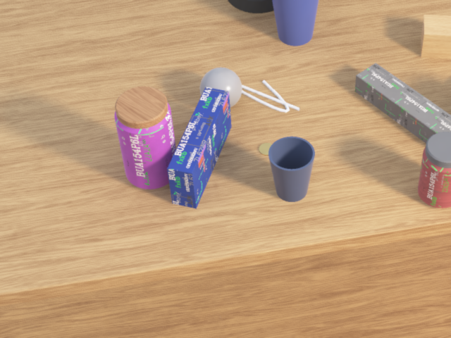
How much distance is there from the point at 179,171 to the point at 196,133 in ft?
0.249

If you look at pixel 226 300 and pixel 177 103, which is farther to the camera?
pixel 226 300

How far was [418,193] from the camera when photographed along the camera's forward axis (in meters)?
1.429

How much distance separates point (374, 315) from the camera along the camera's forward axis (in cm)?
211.5

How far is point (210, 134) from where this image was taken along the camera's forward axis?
56.41 inches

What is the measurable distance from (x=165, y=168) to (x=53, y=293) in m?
0.244

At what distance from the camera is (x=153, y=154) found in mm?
1407

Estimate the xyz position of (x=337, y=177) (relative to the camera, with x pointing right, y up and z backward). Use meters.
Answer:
(0.170, -0.013, -1.465)

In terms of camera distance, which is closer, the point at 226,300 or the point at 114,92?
the point at 114,92

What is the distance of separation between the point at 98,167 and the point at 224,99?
0.733 ft

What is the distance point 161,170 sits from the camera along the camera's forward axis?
143.8 centimetres

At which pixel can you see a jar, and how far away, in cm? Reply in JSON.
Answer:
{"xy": [145, 136], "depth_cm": 137.6}

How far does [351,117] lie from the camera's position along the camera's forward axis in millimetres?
1548

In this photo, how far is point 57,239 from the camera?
141.6 cm

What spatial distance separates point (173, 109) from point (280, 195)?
10.20 inches

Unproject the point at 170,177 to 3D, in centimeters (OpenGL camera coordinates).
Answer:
(-8.0, -1.3, -140.3)

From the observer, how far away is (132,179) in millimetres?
1460

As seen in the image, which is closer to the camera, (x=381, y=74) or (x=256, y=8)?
(x=381, y=74)
